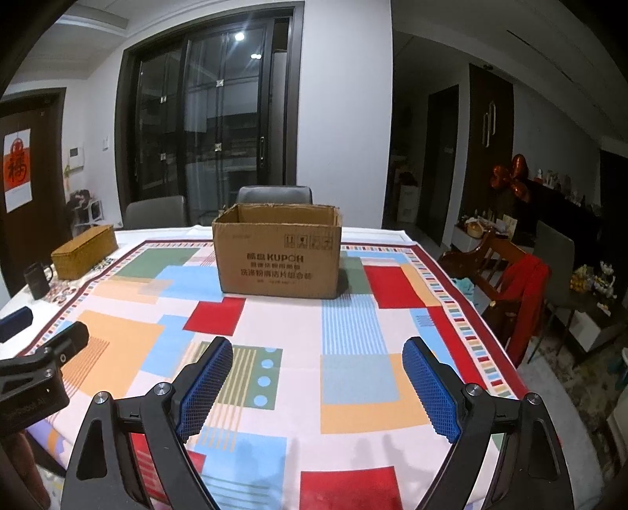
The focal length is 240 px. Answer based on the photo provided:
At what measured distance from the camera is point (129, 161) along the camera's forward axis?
4.792 ft

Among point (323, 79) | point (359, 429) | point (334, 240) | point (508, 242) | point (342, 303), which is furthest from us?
point (323, 79)

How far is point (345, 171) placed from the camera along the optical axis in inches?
58.02

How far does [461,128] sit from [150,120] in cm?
307.7

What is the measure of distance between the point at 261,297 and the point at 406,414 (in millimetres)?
332

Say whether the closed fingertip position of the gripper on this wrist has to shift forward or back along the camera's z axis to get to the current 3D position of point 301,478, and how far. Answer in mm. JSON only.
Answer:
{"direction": "forward", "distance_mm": 48}

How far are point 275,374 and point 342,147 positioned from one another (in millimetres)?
1445

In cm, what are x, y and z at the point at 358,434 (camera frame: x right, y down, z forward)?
(4.6, 18.8, 22.7)

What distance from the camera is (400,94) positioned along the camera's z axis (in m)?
3.12

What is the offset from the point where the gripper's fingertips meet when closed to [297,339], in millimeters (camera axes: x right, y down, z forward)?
(-33, 73, 240)

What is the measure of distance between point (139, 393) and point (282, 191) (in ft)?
3.37

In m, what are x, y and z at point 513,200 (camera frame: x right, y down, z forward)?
(2.216, -0.786, 1.984)

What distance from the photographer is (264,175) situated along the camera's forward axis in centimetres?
157.4

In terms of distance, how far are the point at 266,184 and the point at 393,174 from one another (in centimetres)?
255.8

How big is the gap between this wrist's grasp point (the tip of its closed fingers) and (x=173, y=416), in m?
0.09

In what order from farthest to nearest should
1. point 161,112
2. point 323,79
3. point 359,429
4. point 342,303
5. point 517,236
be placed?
point 517,236, point 161,112, point 323,79, point 342,303, point 359,429

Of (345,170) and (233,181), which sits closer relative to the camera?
(345,170)

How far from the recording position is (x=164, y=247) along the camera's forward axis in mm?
686

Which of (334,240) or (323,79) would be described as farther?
(323,79)

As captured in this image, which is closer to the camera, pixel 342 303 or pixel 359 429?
pixel 359 429

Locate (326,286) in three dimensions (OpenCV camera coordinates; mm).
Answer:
(17, 31, 452)

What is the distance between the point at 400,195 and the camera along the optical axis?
3.47 metres

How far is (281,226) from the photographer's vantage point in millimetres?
396

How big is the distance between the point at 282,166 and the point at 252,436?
1604 millimetres

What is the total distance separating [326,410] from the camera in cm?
25.8

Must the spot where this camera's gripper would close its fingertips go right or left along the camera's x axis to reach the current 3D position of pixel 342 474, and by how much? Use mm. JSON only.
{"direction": "right", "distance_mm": 24}

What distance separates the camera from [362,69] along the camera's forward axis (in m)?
1.13
